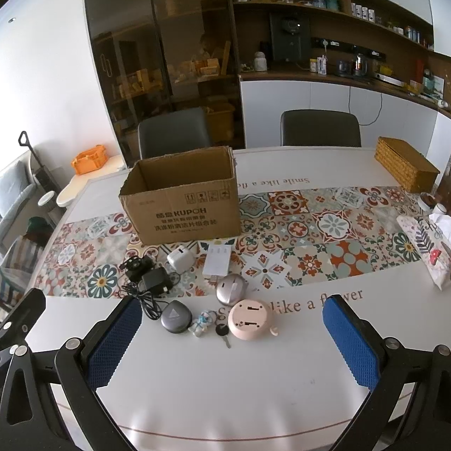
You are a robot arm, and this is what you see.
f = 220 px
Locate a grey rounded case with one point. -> (175, 315)
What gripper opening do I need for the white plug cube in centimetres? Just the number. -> 4.9
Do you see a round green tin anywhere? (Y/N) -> N.
